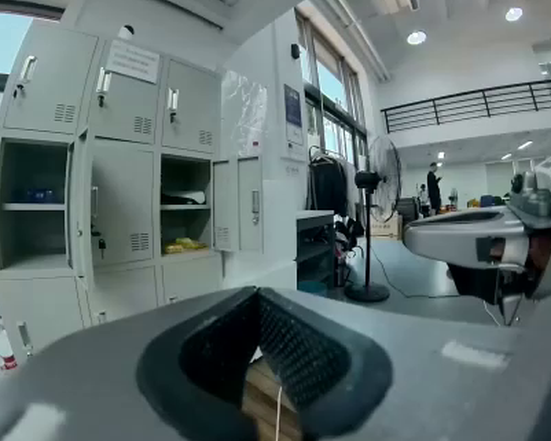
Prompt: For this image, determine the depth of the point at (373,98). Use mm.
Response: 4805 mm

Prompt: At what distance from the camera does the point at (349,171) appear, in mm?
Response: 2509 mm

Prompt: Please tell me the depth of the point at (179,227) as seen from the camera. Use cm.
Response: 118.4 cm

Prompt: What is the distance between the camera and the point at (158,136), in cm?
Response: 69.0 cm

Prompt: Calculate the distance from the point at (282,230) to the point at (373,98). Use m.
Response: 5.573 m

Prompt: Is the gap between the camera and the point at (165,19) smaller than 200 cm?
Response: Yes

